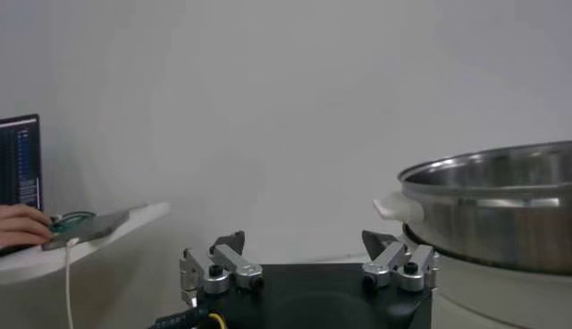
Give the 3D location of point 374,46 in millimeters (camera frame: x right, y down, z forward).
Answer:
(187, -264, 642)

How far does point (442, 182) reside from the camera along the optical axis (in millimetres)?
450

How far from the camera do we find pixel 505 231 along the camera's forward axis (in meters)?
0.243

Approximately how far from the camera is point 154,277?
2.408ft

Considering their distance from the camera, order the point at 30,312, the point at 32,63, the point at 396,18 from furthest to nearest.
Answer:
1. the point at 30,312
2. the point at 32,63
3. the point at 396,18

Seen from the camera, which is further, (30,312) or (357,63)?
(30,312)

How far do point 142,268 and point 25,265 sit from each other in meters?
0.438

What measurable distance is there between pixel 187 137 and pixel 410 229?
534mm

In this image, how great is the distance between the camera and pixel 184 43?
673mm

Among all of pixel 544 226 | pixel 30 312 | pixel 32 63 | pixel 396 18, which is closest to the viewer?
pixel 544 226

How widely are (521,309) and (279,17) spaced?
0.646 meters

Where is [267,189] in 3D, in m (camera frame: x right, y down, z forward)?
(-0.050, 0.053, 0.693)

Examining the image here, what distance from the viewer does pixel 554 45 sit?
61.3 cm

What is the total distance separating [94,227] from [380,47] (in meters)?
0.640

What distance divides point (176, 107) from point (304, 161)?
12.82 inches

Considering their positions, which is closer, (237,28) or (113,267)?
(237,28)

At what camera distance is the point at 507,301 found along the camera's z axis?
9.98 inches

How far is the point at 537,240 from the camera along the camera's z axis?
0.229 meters

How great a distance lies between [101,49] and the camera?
2.255 ft

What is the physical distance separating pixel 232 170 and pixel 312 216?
8.54 inches

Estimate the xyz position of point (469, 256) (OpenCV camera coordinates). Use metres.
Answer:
(0.168, 0.082, 0.270)

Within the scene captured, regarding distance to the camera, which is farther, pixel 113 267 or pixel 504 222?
pixel 113 267

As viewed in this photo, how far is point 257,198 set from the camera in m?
0.697
